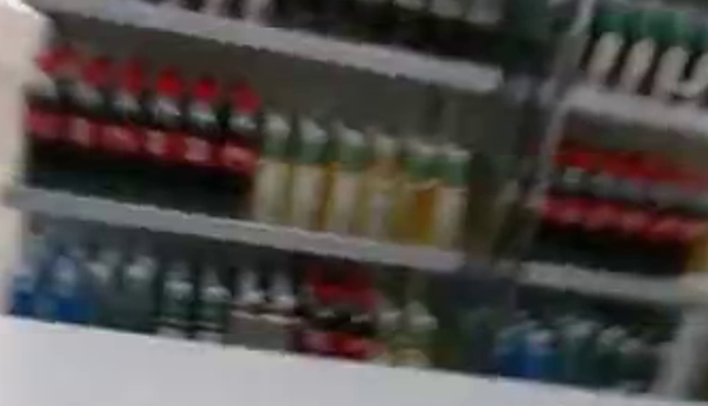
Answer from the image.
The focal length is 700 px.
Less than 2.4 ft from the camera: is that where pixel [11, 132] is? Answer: no
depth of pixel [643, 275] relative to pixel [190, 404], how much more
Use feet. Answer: 3.4 ft
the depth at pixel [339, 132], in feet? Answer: 4.6 ft
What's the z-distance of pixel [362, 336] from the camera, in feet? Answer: 4.7 ft
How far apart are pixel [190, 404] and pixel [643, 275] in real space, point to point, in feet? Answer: 4.1 ft
